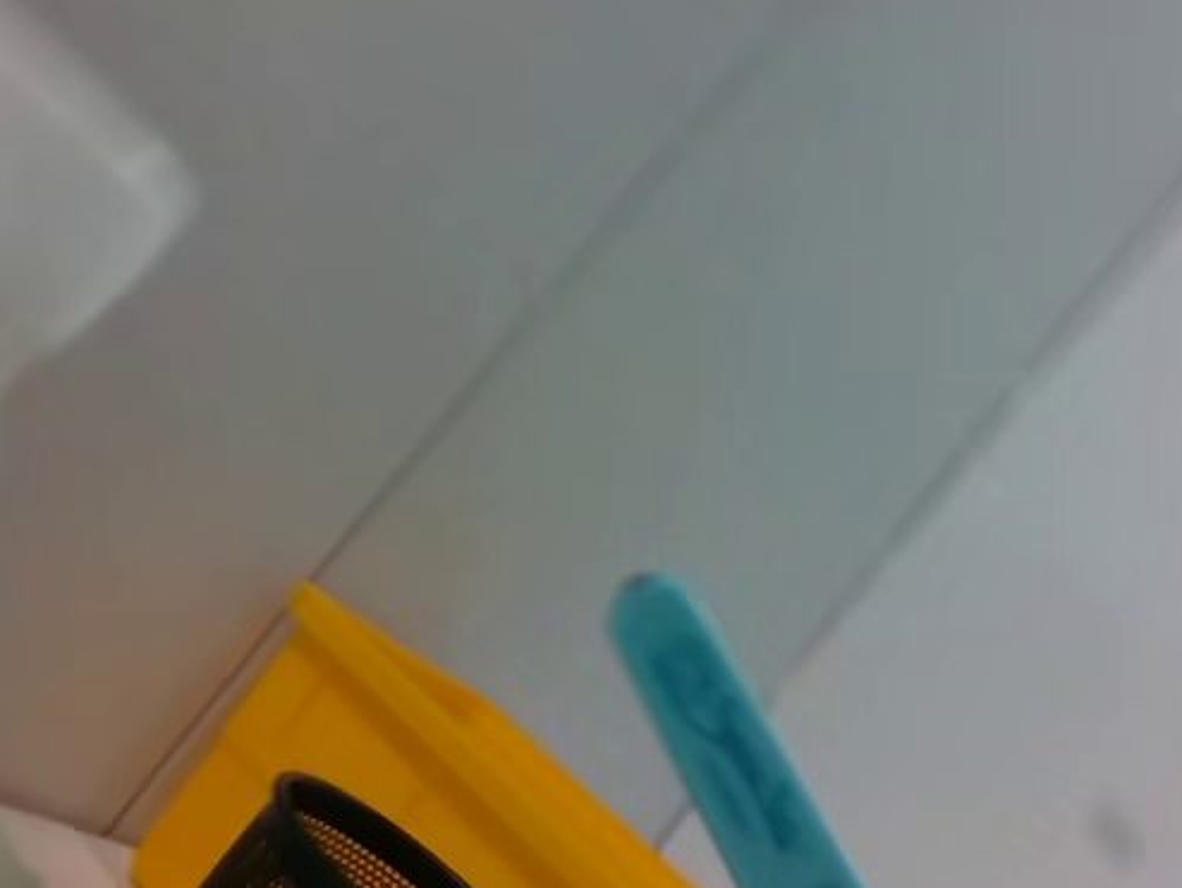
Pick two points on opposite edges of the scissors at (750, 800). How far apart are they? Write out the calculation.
Actual size ≈ 1.7 cm
Edges: (708, 827), (795, 773)
Size in the image = sqrt((795 - 708)^2 + (827 - 773)^2) = 102 px
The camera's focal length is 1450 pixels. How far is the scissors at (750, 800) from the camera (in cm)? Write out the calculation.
Distance = focal length * actual size / size in the image = 1450 * 1.7 / 102 = 24.2 cm
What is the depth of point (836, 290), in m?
0.71
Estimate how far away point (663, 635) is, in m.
0.24
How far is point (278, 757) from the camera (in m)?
0.51
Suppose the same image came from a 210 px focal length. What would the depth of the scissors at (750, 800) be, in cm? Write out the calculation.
Distance = focal length * actual size / size in the image = 210 * 1.7 / 102 = 3.5 cm
